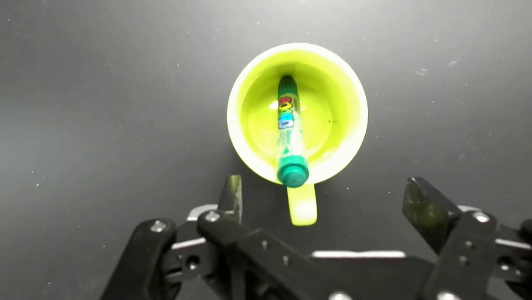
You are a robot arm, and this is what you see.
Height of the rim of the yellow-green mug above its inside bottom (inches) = 4
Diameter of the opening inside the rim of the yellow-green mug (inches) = 3
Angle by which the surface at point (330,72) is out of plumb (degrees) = 2
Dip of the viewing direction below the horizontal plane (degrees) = 87
